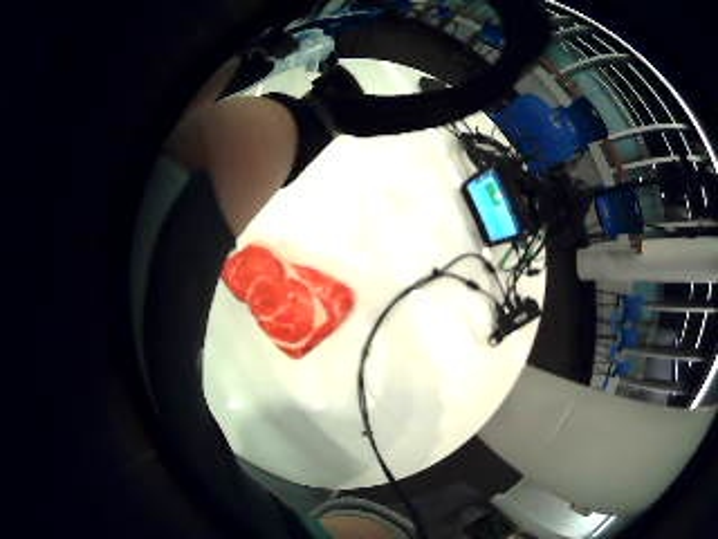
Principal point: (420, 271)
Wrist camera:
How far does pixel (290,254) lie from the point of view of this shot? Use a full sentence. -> The distance between the lens and pixel (290,254) is 19.5 centimeters.
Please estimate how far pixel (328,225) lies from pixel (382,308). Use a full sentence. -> The segment joining pixel (328,225) and pixel (382,308) has a length of 13.3 centimeters.
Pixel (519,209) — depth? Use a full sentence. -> The depth of pixel (519,209) is 24.8 centimeters.
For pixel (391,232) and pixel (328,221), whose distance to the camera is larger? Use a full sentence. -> In this photo, of pixel (391,232) and pixel (328,221), the more distant one is pixel (391,232).
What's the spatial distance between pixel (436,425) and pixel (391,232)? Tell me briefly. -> Straight-line distance, pixel (436,425) to pixel (391,232): 35.7 centimeters.
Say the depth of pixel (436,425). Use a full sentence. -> The camera is separated from pixel (436,425) by 27.0 centimeters.
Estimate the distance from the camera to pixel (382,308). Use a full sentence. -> The picture puts pixel (382,308) at a depth of 24.3 centimeters.
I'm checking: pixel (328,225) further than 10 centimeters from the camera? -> yep
